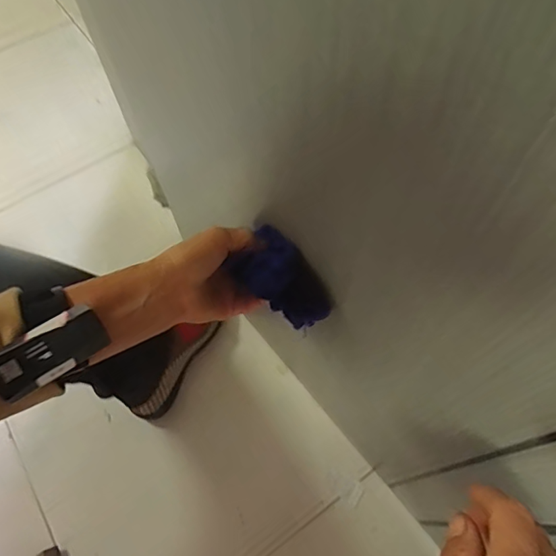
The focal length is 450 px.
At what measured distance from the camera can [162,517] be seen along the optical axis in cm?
64.5

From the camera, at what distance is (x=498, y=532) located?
22.8cm

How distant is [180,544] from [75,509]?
16.4 cm

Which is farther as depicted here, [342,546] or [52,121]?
[52,121]

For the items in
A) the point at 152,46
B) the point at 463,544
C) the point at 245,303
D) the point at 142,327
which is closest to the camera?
the point at 463,544

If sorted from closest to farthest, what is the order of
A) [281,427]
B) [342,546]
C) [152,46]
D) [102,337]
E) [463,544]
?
[463,544]
[102,337]
[342,546]
[281,427]
[152,46]

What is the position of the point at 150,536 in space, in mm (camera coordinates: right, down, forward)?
(-178, 360, 633)

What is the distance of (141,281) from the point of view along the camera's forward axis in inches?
13.55

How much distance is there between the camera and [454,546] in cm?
24.8

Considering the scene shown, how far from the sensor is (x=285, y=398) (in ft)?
2.33

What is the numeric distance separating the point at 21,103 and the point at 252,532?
41.72 inches

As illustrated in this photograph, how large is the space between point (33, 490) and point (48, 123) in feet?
2.55

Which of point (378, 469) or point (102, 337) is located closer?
point (102, 337)

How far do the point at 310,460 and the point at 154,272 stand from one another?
0.44 meters

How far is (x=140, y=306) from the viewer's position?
344 millimetres

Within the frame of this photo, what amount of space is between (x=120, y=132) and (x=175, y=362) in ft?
1.90

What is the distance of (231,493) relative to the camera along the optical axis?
652mm

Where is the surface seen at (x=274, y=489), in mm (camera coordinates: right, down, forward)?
(-4, 304, 651)

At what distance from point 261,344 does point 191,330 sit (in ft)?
0.39

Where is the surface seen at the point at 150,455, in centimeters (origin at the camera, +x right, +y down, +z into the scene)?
(-19.3, 26.9, 68.6)

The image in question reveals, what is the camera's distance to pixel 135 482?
671mm

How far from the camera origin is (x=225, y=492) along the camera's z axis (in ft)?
2.14

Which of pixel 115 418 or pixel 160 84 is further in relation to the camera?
pixel 160 84
